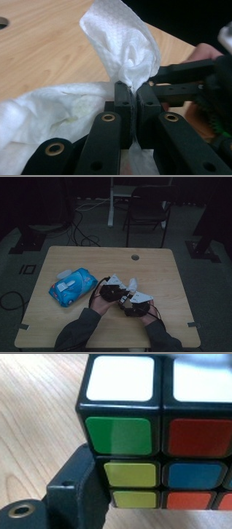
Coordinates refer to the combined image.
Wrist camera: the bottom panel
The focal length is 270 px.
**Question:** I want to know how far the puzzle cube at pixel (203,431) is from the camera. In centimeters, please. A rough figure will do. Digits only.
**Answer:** 6

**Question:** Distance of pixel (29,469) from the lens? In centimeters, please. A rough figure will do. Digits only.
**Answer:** 18

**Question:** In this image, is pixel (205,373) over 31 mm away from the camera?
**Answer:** yes

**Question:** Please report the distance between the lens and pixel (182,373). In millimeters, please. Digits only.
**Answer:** 60

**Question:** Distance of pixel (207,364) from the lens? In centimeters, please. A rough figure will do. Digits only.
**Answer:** 6

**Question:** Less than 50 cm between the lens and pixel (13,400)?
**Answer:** yes

